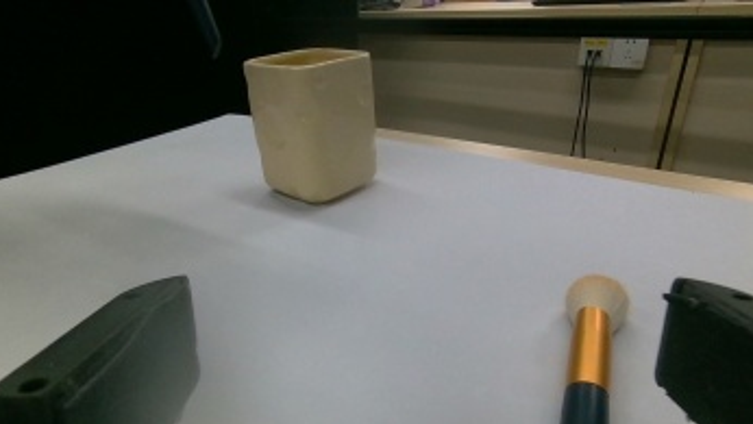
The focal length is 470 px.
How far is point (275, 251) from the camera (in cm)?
32.6
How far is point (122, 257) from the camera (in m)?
0.330
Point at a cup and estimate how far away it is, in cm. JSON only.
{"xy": [310, 83], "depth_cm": 33.6}
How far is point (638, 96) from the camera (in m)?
1.302
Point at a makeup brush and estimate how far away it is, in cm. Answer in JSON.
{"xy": [595, 298], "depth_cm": 22.3}
